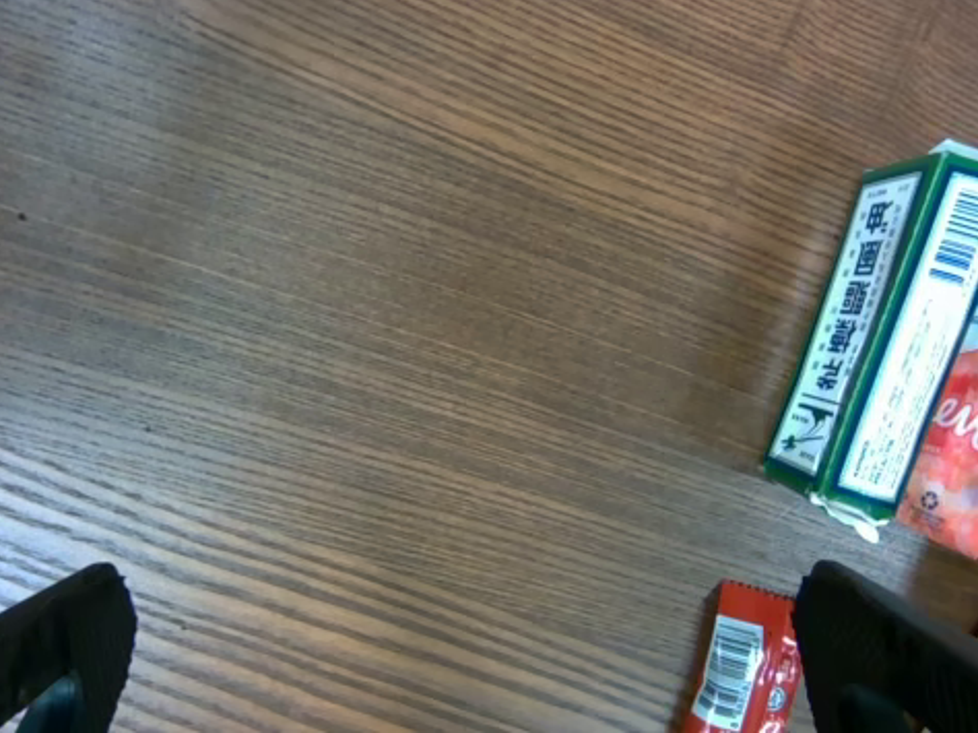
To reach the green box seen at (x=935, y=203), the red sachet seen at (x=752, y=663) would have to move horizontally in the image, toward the right.
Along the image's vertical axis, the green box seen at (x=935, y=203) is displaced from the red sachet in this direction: up.
